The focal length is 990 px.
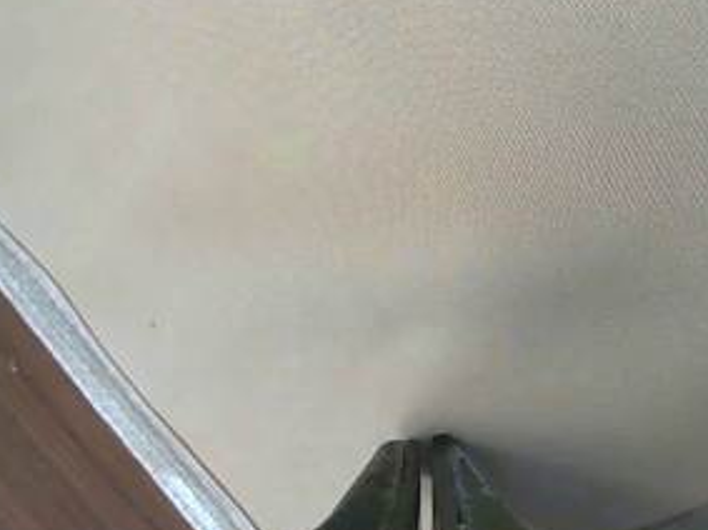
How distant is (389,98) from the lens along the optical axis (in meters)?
0.126

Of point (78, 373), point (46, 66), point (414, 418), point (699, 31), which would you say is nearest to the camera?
point (699, 31)

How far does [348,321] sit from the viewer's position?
14.9 cm

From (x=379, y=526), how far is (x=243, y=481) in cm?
8.7

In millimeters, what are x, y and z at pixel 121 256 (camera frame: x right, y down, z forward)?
(-41, -1, 180)

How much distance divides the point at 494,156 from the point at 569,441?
1.60 inches

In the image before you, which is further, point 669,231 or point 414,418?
point 414,418

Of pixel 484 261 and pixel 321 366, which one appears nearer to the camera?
pixel 484 261

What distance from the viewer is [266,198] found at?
0.490ft

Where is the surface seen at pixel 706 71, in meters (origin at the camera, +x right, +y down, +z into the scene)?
(0.036, -0.020, 0.098)

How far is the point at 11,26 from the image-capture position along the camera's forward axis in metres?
0.171

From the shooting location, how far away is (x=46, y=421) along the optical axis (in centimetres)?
23.1

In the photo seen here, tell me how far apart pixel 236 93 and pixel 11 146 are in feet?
0.208

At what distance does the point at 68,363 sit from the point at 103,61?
0.240ft

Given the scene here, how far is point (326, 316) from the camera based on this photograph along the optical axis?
15.2 centimetres

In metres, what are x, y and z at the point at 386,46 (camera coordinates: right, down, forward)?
(0.004, -0.027, 0.123)

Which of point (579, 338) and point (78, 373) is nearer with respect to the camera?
point (579, 338)

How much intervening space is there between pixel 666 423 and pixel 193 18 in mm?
85

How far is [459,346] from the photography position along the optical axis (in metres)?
0.137

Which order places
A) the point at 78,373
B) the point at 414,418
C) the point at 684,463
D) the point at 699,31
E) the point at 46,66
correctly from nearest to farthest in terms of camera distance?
the point at 699,31 → the point at 684,463 → the point at 414,418 → the point at 46,66 → the point at 78,373

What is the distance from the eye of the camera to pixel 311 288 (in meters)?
0.151

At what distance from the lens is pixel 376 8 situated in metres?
0.122
